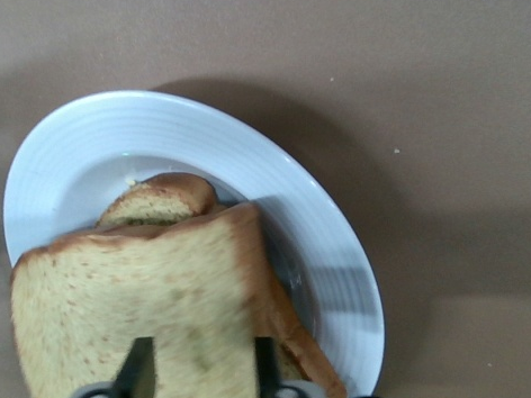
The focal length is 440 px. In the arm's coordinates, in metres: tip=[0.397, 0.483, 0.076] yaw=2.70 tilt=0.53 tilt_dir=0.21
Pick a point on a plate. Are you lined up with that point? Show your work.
Plate: pixel (106, 142)
Spot straight below the gripper: (206, 355)
Error right in the picture ~ -0.070 m
Error up in the picture ~ 0.066 m
Picture right, in the arm's axes = (cos(yaw), sin(yaw)) = (cos(2.70), sin(2.70)) = (-0.904, 0.427)
Picture up, in the arm's axes = (-sin(yaw), cos(yaw)) = (-0.427, -0.904)
Move = error right * picture right + error up * picture up = -0.070 * (-0.904, 0.427) + 0.066 * (-0.427, -0.904) = (0.035, -0.090) m
Target = tip + move = (0.397, 0.483) + (0.035, -0.090) = (0.432, 0.393) m
Length of the move = sqrt(0.035**2 + (-0.090)**2) = 0.097 m
Lined up (within 0.02 m)? 0.097 >= 0.02, so no
